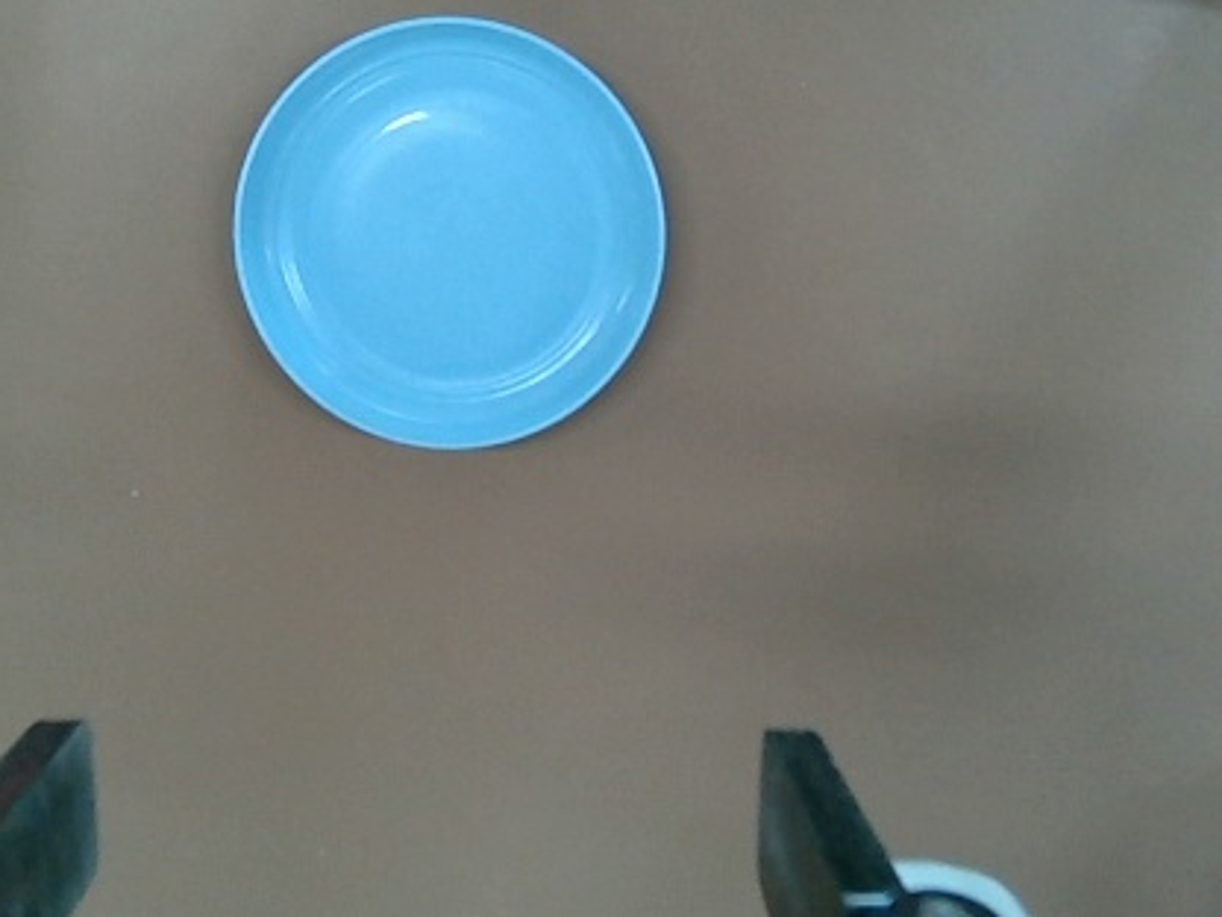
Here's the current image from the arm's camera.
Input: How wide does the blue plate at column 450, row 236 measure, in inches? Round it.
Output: Roughly 8 in.
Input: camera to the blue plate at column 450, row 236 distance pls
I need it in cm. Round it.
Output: Roughly 54 cm.
